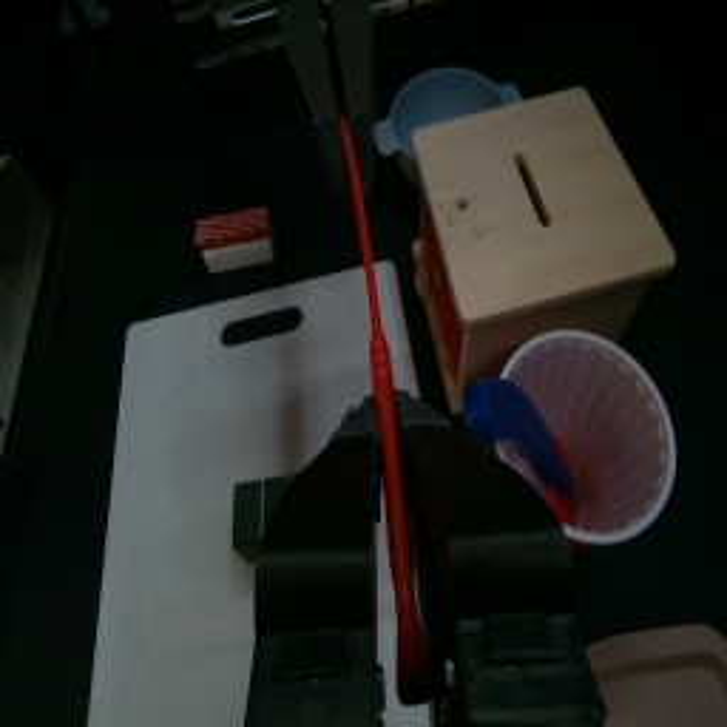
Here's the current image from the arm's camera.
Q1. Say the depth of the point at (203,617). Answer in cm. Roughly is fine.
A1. Maybe 31 cm.

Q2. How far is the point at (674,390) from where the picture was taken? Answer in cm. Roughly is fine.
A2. The camera is 34 cm from the point at (674,390).

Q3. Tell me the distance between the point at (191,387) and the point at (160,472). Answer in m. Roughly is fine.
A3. It comes to 0.06 m.

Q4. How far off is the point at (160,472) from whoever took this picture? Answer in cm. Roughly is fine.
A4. It's 35 cm away.

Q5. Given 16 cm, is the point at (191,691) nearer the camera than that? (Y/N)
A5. N

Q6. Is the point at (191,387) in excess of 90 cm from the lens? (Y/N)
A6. N

